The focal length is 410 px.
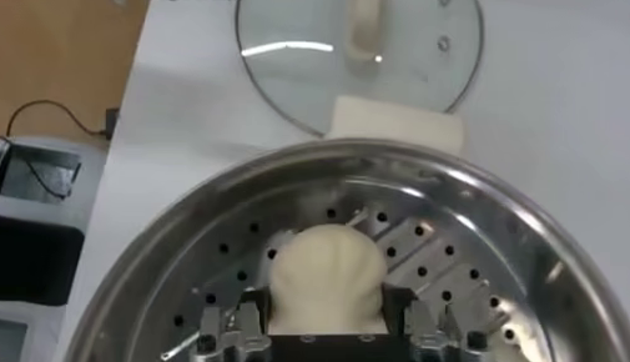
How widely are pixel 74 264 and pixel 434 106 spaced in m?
0.819

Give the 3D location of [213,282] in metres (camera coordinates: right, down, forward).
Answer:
(-0.068, 0.069, 0.274)

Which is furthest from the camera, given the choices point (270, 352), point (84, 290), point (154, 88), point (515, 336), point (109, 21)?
point (109, 21)

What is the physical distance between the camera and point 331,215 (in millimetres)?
292

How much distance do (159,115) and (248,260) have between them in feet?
0.843

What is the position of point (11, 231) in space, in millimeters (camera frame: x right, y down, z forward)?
(-584, 97, 771)

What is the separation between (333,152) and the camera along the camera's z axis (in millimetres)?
229

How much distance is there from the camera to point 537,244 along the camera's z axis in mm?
231

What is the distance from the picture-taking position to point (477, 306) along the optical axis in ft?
0.910

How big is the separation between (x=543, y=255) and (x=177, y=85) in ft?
1.312

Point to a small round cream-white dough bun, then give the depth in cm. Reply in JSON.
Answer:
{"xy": [327, 277], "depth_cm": 21.5}

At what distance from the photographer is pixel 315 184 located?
277 mm

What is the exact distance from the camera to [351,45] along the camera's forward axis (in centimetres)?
43.3

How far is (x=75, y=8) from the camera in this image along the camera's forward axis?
1.262 metres

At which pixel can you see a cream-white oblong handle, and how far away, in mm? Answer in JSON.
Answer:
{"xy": [357, 38], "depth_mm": 424}

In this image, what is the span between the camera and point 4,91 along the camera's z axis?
47.19 inches

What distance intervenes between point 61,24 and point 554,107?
4.451ft

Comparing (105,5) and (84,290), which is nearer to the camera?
(84,290)

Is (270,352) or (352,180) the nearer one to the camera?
(270,352)
